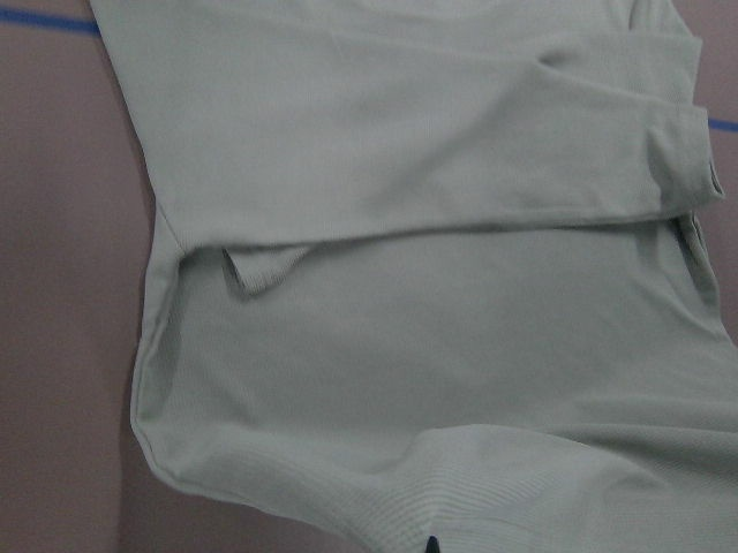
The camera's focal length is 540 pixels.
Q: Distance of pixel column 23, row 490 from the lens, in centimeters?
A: 33.4 cm
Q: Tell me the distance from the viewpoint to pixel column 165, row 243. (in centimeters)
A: 36.9 cm
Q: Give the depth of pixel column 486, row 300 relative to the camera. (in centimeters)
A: 43.7 cm
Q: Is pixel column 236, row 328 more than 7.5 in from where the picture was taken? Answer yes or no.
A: Yes
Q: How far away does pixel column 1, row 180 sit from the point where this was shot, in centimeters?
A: 34.7 cm
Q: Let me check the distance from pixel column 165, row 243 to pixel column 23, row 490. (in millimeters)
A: 178 mm
